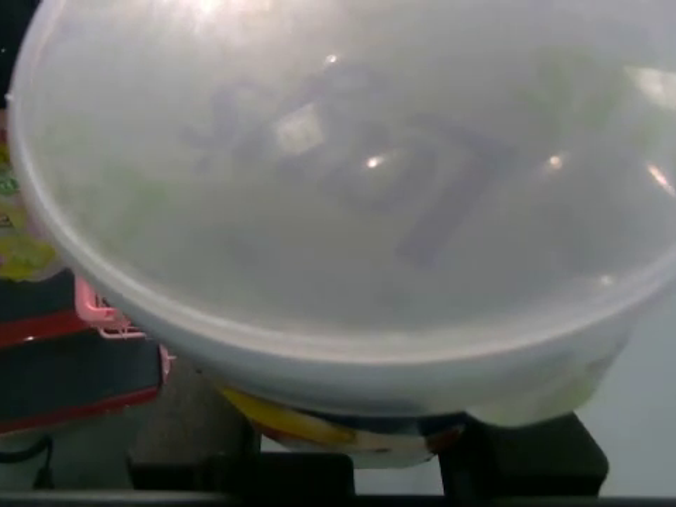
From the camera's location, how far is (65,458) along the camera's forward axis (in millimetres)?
1002

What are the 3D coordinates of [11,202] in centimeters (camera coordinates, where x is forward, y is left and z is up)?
(52.8, 39.8, 6.3)

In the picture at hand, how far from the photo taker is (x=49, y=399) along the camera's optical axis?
3.090 feet

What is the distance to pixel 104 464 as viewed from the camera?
1.017 meters

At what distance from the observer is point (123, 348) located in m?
0.994

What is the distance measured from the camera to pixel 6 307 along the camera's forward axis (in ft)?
2.071

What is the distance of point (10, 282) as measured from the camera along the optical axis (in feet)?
2.118

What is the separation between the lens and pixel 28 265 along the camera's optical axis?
0.624m

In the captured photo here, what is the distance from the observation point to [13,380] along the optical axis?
937mm

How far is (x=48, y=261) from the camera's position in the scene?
0.629 m
